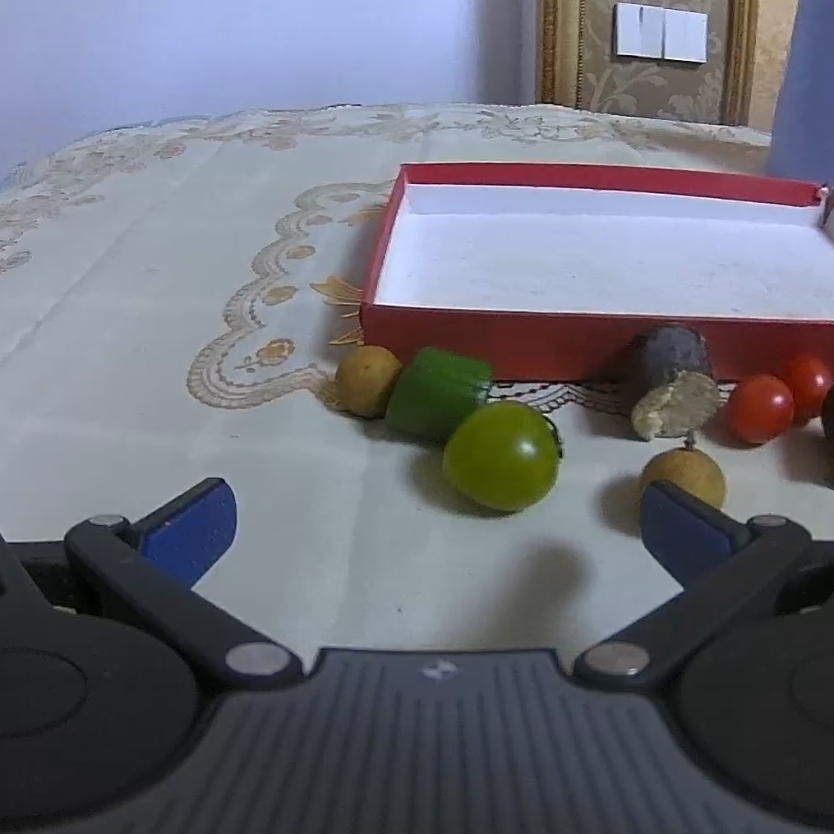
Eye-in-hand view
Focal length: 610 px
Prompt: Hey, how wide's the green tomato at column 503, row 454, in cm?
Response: 3.4 cm

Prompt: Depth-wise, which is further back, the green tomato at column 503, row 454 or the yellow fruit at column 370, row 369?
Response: the yellow fruit

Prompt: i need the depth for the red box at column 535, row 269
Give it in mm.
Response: 328 mm

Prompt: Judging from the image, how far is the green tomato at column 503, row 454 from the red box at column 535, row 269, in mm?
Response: 170 mm

